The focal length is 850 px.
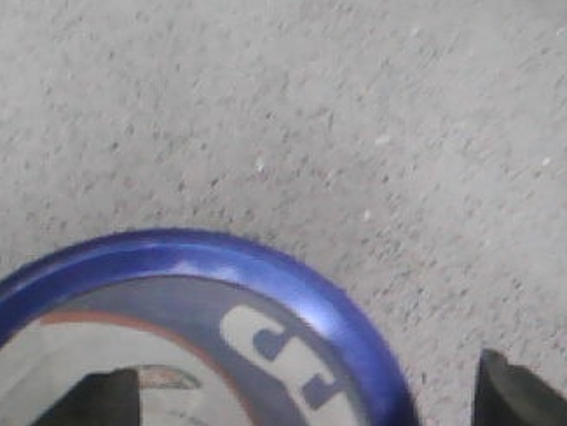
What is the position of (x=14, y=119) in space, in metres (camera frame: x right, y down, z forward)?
(-0.112, -0.039, 0.363)

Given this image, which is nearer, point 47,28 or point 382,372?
point 382,372

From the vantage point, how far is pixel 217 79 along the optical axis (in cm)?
38.4

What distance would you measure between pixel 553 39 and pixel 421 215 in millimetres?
121

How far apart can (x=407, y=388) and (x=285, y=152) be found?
0.251 metres

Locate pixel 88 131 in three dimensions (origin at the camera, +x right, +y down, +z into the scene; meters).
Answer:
(-0.083, -0.034, 0.366)

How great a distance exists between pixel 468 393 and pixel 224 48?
0.186 metres

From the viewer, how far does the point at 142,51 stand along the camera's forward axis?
0.384m

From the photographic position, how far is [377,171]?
37.8 centimetres

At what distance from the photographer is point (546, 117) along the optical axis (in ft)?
1.317

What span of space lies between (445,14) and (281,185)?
124 mm

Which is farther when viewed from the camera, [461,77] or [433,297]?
[461,77]

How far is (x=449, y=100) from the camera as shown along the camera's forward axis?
397mm

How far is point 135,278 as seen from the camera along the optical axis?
0.134 meters

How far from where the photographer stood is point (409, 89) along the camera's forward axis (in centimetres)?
39.7

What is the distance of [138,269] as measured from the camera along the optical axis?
13.3cm

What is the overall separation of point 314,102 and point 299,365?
264 millimetres

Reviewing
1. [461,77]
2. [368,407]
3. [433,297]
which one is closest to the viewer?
[368,407]

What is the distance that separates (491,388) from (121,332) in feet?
0.198

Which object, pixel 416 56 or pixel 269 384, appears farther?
pixel 416 56

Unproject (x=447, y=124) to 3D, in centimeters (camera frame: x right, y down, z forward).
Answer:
(7.6, -4.1, 39.3)

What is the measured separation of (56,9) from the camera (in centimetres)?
38.6

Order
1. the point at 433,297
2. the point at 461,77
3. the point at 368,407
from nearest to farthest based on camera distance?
the point at 368,407 → the point at 433,297 → the point at 461,77
